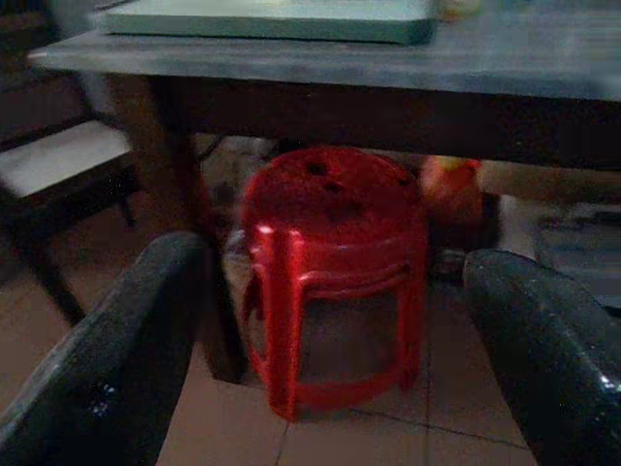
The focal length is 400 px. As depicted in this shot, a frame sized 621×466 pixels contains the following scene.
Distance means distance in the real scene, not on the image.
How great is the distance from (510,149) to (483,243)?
0.686m

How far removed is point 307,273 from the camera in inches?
23.21

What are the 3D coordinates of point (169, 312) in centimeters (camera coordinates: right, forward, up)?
(-2.7, 7.5, -1.5)

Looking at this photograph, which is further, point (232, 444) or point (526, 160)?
point (232, 444)

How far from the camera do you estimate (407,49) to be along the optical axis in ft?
1.213

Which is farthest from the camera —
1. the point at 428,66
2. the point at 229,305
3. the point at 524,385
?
the point at 229,305

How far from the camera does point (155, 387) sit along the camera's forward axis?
0.229 feet

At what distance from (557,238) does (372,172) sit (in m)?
0.448

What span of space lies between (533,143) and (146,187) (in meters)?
0.477

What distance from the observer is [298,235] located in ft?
1.914

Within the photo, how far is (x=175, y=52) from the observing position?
0.390 metres

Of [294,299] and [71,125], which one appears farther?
[71,125]

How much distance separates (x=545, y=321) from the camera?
69mm

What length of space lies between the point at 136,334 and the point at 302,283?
53.5 centimetres

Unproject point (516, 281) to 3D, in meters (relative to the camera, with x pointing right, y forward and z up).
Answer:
(0.041, 0.080, -0.010)

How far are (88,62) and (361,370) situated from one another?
2.587 feet

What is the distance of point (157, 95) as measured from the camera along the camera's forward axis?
1.489ft

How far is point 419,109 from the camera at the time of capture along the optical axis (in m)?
0.380

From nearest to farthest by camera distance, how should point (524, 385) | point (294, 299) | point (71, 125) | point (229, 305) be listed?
point (524, 385) → point (294, 299) → point (229, 305) → point (71, 125)

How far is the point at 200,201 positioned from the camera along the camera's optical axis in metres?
0.583

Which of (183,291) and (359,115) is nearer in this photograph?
(183,291)

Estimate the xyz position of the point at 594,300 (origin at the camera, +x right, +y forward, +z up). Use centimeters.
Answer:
(4.9, 6.9, -1.2)

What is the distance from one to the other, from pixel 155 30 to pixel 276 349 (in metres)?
0.534
